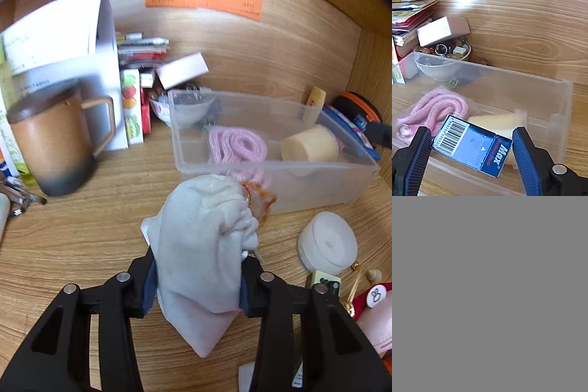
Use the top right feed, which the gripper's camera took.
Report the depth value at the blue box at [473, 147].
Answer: 11.6 centimeters
